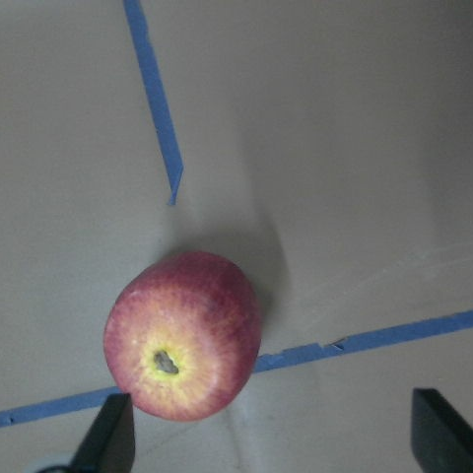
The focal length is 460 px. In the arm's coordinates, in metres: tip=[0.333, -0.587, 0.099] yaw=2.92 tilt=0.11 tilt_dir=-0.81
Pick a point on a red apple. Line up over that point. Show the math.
Red apple: pixel (181, 330)
Spot straight below the gripper: (272, 330)
Offset right in the picture ≈ -0.037 m
Offset up in the picture ≈ 0.016 m
Picture right, in the arm's axes = (cos(yaw), sin(yaw)) = (cos(2.92), sin(2.92)) = (-0.976, 0.220)
Picture up, in the arm's axes = (-sin(yaw), cos(yaw)) = (-0.220, -0.976)
Move = offset right * picture right + offset up * picture up = -0.037 * (-0.976, 0.220) + 0.016 * (-0.220, -0.976) = (0.033, -0.024) m
Goal = tip + move = (0.333, -0.587) + (0.033, -0.024) = (0.366, -0.611) m
Distance to move = sqrt(0.033^2 + (-0.024)^2) = 0.041 m
Already lined up (within 0.02 m)? 0.041 >= 0.02, so no
